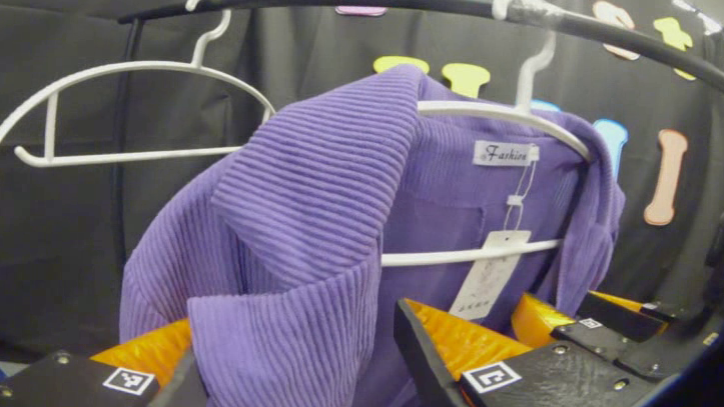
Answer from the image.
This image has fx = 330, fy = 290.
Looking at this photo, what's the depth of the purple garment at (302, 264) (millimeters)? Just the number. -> 105
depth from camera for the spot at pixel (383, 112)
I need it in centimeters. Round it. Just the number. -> 11
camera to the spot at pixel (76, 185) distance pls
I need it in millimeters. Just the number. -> 588
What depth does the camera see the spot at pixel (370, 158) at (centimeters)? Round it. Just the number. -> 11
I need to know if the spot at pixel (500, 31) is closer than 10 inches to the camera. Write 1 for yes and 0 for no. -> 0
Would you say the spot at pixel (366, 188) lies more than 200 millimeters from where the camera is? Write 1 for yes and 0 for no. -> 0
